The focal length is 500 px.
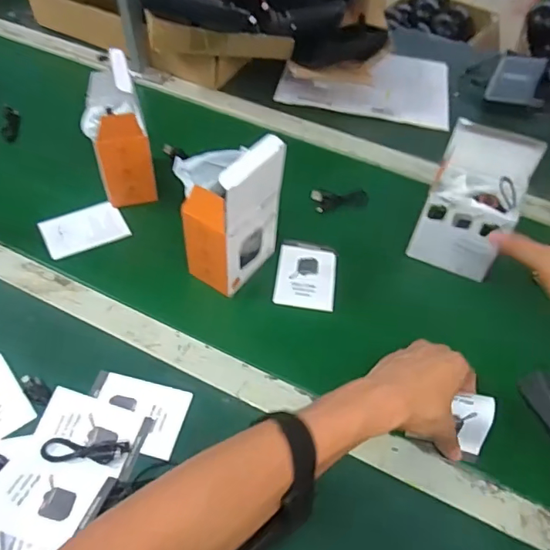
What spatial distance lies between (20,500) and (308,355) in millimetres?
358

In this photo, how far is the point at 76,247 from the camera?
62.4 cm

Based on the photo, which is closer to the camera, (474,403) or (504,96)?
(474,403)

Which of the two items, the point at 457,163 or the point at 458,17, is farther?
the point at 458,17

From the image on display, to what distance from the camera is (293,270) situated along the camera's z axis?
62.9 centimetres

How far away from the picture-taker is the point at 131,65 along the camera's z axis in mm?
827

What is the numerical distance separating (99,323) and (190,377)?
0.122 metres

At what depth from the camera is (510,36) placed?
234.5 centimetres

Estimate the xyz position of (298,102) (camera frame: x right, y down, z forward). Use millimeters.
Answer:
(39, -295, 851)

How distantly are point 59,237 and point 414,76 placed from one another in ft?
2.198

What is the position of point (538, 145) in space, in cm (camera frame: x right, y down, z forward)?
(28.5, -14.0, 54.3)

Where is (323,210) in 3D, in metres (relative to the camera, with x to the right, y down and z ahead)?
(0.068, -0.091, 0.699)

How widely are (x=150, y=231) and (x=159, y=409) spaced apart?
0.947ft

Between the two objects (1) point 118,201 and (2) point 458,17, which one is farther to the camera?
(2) point 458,17

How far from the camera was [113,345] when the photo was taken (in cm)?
53.6

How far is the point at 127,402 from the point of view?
1.640 feet

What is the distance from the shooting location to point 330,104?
83.8cm

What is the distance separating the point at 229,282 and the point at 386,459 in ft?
0.830

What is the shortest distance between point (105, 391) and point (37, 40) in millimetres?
745

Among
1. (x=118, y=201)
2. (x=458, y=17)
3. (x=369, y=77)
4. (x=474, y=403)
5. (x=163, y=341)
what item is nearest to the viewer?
(x=474, y=403)

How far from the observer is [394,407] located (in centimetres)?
39.8

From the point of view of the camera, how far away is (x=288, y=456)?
348mm

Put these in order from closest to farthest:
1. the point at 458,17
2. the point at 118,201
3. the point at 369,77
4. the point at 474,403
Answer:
1. the point at 474,403
2. the point at 118,201
3. the point at 369,77
4. the point at 458,17
